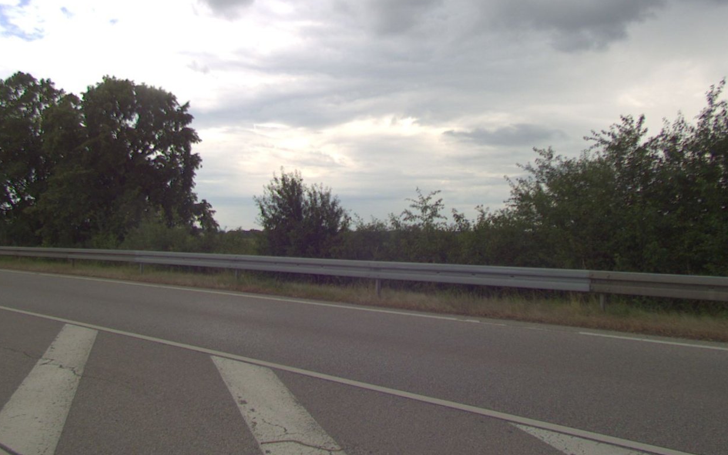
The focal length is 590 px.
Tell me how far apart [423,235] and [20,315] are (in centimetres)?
769

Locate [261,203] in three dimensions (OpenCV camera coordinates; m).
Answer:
(-2.68, -0.60, 15.14)

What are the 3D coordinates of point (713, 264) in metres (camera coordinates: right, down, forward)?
(5.30, 0.54, 9.47)

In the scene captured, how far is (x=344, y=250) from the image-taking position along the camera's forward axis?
1346cm

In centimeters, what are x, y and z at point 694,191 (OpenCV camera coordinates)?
(528, -57, 992)

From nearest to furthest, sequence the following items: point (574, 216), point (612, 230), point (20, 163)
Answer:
point (612, 230) → point (574, 216) → point (20, 163)

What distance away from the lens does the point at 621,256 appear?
9.86 meters

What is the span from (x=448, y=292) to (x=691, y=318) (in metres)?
4.52

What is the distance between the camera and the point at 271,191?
14.8 meters

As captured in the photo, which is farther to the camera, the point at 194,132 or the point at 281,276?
the point at 194,132

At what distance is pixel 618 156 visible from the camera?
10.7 meters

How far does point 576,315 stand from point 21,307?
375 inches

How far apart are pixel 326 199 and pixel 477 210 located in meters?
4.32

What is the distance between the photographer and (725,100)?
969 cm

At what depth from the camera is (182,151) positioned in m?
28.4

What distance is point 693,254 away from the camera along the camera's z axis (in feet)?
31.7

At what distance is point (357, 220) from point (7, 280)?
10.2m

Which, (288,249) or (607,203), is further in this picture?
(288,249)

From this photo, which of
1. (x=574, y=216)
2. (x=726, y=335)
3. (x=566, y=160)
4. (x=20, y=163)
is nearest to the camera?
(x=726, y=335)

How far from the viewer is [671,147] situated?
35.0ft

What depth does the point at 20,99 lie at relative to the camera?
29.9 meters

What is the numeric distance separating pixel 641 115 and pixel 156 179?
2166cm

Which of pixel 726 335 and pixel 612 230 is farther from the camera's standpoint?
pixel 612 230
